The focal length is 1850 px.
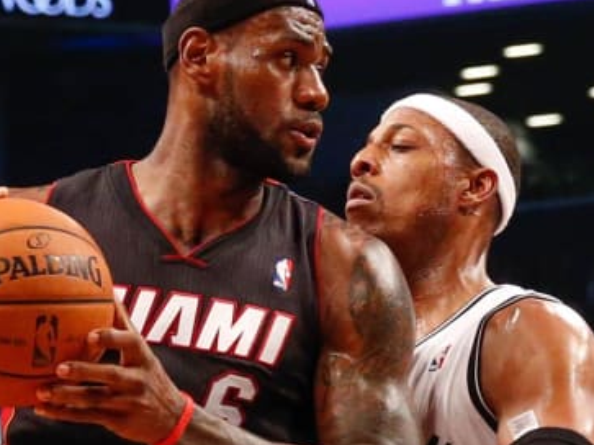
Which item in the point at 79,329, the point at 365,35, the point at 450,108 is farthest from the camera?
the point at 365,35

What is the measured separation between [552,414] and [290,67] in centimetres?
119

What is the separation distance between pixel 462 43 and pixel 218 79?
2043 cm

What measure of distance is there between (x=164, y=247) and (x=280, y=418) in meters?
0.44

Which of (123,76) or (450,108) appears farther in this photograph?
(123,76)

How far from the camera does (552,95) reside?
2566 centimetres

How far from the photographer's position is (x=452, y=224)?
17.5ft

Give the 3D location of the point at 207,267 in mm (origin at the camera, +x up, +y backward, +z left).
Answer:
(-95, -3891, 189)

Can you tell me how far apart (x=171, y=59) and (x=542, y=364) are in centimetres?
128

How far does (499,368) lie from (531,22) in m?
18.2

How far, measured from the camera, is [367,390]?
376cm

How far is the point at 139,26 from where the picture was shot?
829 inches

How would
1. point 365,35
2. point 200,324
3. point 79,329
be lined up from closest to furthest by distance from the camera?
1. point 79,329
2. point 200,324
3. point 365,35

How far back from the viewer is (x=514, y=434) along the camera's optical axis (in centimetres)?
453

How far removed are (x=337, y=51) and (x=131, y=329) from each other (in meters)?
21.2

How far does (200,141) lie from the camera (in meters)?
4.01

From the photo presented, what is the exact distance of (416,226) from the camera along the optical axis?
5.28 metres

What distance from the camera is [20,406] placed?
3397mm

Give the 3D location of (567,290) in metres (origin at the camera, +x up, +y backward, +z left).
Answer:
(-0.79, -21.42, -3.14)

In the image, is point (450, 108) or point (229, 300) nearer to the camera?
point (229, 300)

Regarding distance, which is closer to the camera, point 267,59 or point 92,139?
point 267,59

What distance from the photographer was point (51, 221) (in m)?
3.39

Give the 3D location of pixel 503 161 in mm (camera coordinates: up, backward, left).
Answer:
(182, -5457, -610)
